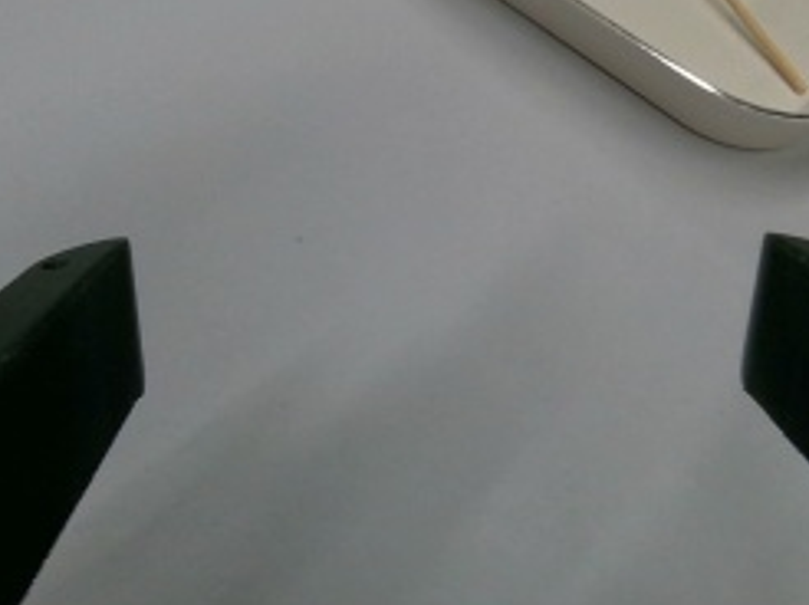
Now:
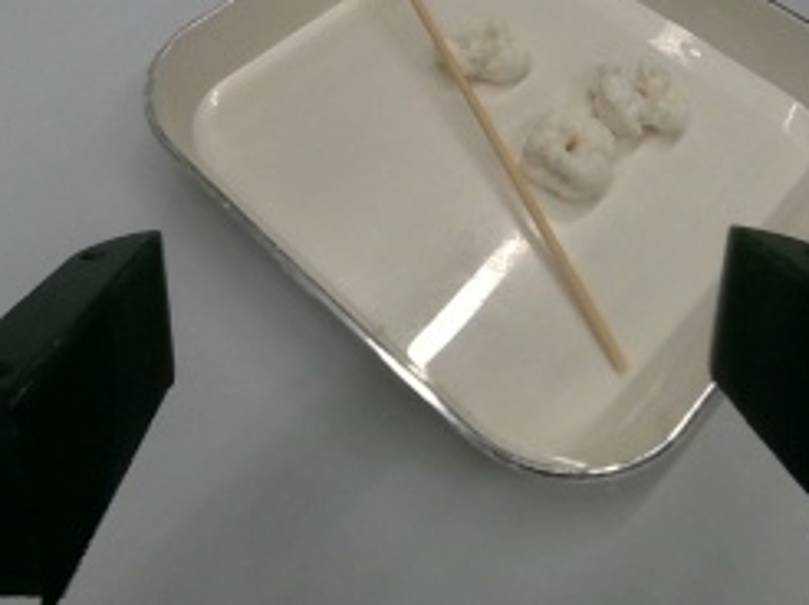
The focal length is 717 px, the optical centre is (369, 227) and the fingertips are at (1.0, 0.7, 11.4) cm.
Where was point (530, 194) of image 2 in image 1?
out of view
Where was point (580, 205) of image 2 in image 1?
out of view
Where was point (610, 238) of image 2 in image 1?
[776, 10]
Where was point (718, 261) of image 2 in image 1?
out of view
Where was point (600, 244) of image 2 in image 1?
[769, 13]
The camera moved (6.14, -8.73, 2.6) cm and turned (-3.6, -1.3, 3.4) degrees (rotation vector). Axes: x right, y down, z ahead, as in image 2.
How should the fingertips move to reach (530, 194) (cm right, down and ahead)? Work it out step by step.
Match in image 1: out of view, so can't triangulate
Depth by eye ≈ 18.0 cm
Right of the camera = (x − centre x) × depth / focal length = (530 − 369) × 18.0 / 717 = 4.0 cm
Down from the camera = (y − centre y) × depth / focal length = (194 − 227) × 18.0 / 717 = -0.8 cm
From the fingertips = (right, down, depth) − fingertips = (4.0, -0.8, 18.0) − (1.0, 0.7, 11.4) = (3.0, -1.5, 6.6) cm
Between the fingers? no
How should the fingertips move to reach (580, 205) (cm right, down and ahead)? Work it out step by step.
Match in image 1: out of view, so can't triangulate
Depth by eye ≈ 18.1 cm
Right of the camera = (x − centre x) × depth / focal length = (580 − 369) × 18.1 / 717 = 5.3 cm
Down from the camera = (y − centre y) × depth / focal length = (205 − 227) × 18.1 / 717 = -0.6 cm
From the fingertips = (right, down, depth) − fingertips = (5.3, -0.6, 18.1) − (1.0, 0.7, 11.4) = (4.3, -1.3, 6.7) cm
Between the fingers? no
